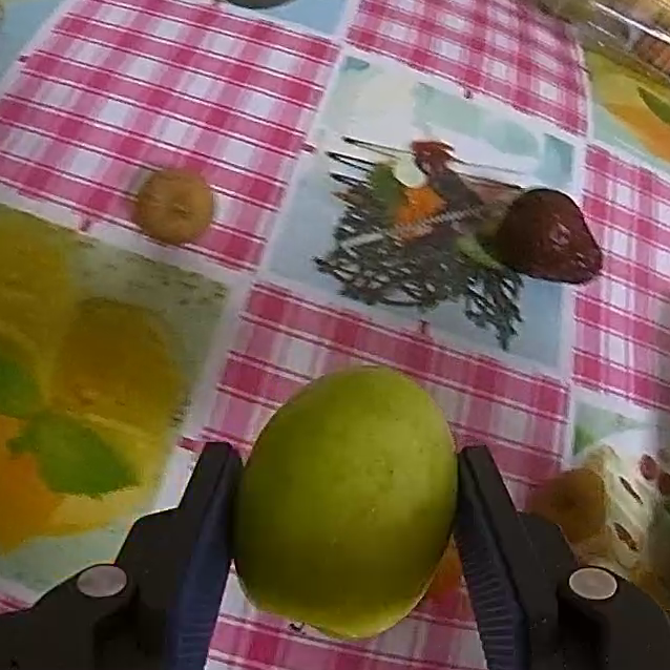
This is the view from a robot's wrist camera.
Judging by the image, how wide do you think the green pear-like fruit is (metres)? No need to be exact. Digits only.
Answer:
0.04
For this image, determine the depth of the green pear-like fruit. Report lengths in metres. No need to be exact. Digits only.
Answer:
0.09
